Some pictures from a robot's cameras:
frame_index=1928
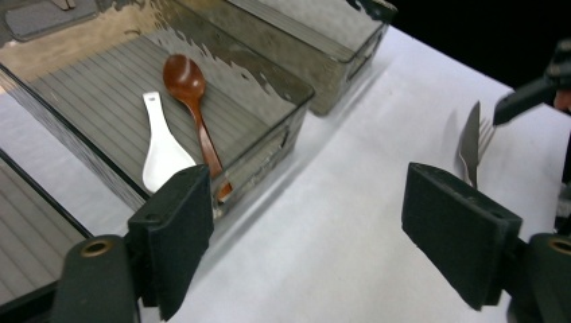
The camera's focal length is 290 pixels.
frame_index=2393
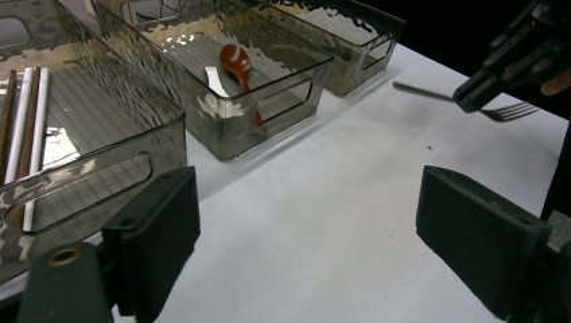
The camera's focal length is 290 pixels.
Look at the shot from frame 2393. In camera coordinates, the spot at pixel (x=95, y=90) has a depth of 33.2 centimeters.
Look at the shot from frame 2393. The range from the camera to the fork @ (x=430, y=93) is 45.4 centimeters.
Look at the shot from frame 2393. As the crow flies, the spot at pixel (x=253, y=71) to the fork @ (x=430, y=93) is 27.5 centimeters.
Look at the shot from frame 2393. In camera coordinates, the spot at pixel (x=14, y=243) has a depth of 17.3 centimeters.
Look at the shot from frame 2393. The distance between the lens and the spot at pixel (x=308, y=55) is 34.3 centimeters.
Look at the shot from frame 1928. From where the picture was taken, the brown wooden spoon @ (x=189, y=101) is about 29.0 centimeters away.
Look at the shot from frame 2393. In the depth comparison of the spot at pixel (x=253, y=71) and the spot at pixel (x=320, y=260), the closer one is the spot at pixel (x=320, y=260).
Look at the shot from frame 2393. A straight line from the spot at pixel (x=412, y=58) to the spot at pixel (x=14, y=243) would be 59.4 centimeters long.
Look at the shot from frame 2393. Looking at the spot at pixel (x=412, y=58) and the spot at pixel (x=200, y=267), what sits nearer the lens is the spot at pixel (x=200, y=267).
